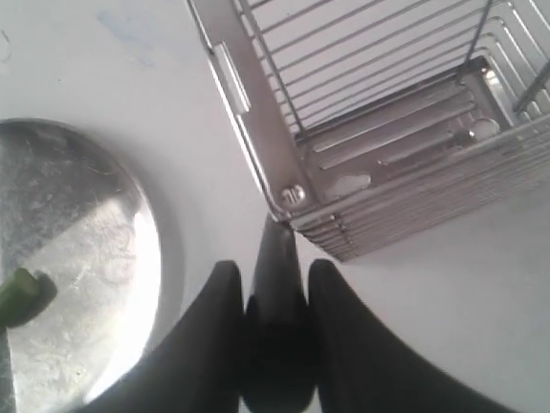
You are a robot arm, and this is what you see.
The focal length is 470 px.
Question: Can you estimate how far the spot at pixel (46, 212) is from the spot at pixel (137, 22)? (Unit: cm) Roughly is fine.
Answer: Around 20 centimetres, point to point.

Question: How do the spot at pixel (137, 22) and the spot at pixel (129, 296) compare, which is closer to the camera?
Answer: The spot at pixel (129, 296) is closer.

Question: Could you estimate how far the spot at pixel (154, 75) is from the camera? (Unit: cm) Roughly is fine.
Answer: Close to 42 centimetres.

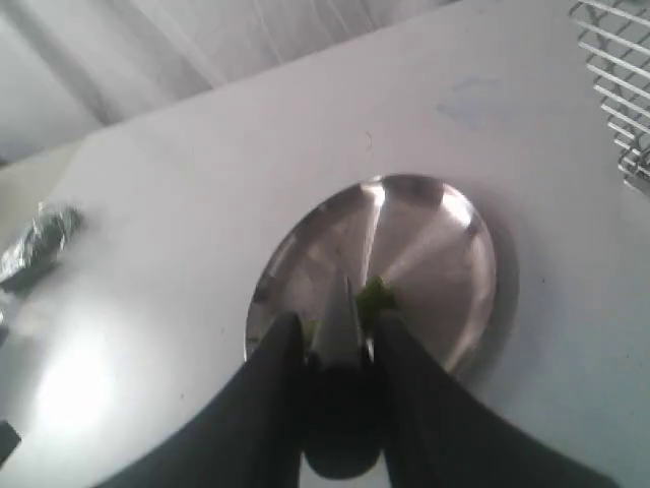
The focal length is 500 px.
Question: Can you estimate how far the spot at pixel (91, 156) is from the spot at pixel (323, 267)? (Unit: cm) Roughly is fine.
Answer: Around 85 centimetres, point to point.

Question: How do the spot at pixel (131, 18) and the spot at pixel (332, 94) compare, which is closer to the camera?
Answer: The spot at pixel (332, 94) is closer.

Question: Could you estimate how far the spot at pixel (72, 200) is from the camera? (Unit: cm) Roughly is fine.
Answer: Close to 105 centimetres.

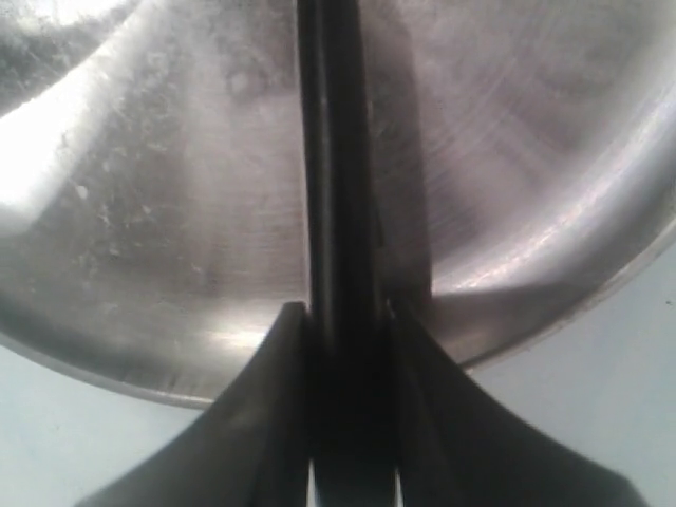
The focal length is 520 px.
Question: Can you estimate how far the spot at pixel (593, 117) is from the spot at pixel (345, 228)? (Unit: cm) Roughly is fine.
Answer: Around 7 centimetres, point to point.

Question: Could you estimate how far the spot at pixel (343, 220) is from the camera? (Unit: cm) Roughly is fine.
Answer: Close to 11 centimetres.

